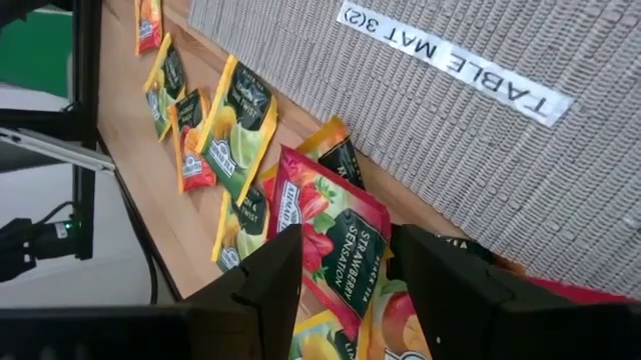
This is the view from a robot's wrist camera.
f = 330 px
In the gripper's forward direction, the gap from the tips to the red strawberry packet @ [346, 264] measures 2.5 cm.
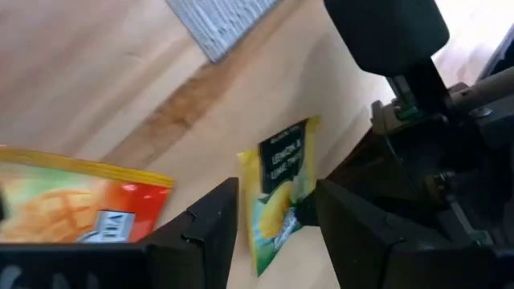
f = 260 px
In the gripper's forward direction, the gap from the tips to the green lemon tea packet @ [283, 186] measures 2.4 cm.
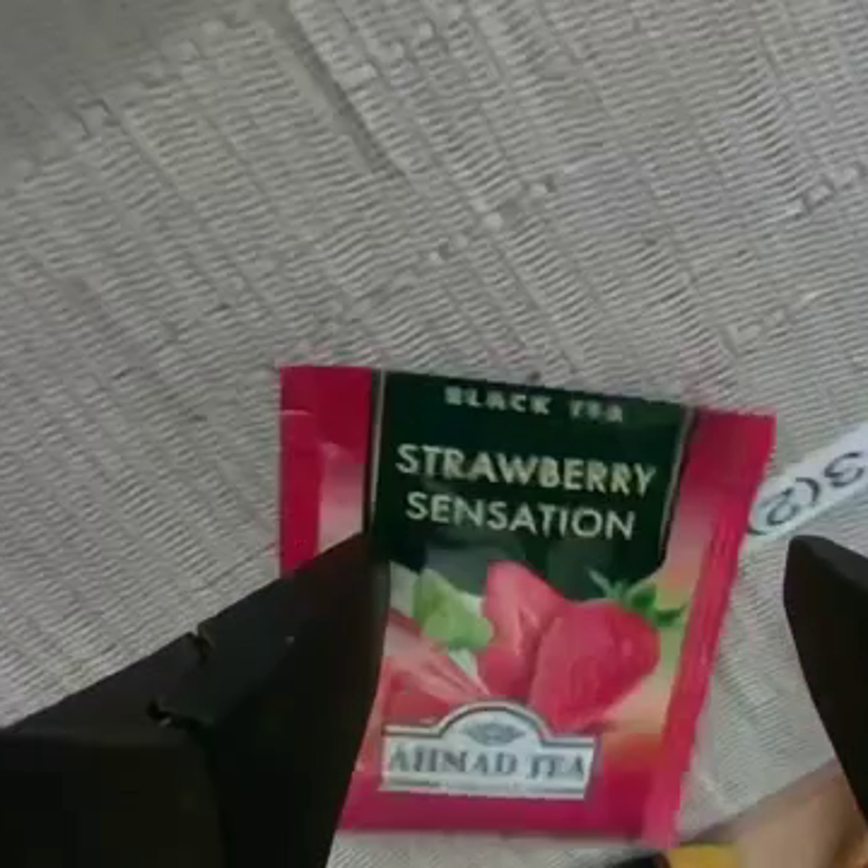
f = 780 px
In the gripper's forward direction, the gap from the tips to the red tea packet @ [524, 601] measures 0.6 cm.
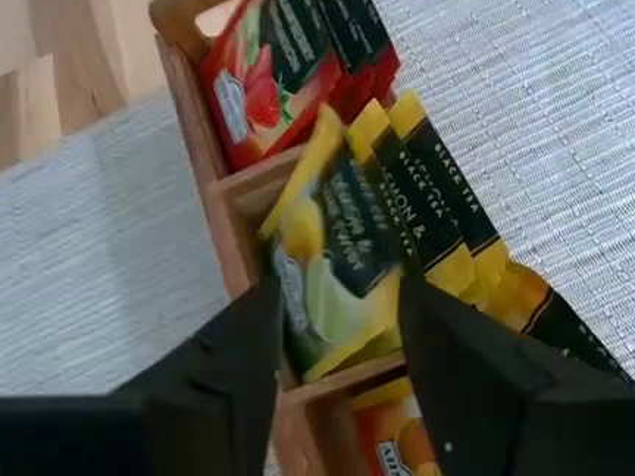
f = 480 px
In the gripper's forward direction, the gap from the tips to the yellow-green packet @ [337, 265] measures 3.4 cm.
